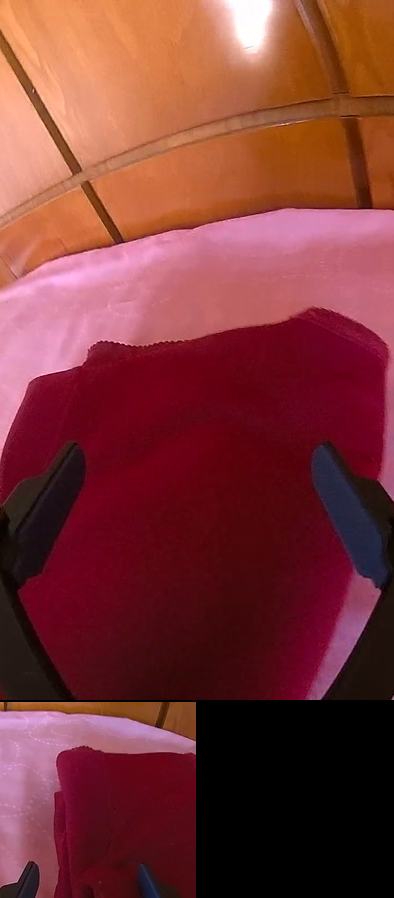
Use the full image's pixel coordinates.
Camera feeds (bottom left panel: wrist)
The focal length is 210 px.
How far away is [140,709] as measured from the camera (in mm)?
484

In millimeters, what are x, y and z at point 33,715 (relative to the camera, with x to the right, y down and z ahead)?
(-143, -192, 434)

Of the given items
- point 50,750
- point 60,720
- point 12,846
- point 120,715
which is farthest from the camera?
point 120,715

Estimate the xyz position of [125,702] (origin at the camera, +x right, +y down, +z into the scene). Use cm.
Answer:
(6.7, -23.8, 47.4)

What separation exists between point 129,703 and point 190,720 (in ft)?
0.559

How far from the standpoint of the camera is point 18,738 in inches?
13.99

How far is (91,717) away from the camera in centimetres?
45.6

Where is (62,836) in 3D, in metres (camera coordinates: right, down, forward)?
(-0.035, 0.036, 0.206)

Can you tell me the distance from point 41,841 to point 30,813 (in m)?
0.043

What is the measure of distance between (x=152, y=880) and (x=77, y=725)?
389 millimetres

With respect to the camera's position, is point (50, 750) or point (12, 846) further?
point (50, 750)

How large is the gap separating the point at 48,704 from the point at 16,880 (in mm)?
434

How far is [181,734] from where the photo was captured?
0.521 meters

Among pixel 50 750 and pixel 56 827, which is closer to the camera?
pixel 56 827

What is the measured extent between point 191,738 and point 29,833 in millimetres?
501

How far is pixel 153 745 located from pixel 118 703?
0.144 m

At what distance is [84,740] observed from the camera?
1.258 feet

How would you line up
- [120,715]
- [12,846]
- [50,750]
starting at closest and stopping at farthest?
[12,846]
[50,750]
[120,715]

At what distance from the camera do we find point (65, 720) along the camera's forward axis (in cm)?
43.3

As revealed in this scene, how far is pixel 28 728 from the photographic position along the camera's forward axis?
38.9 cm

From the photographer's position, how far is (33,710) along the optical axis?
0.481 m

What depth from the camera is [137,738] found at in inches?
17.38
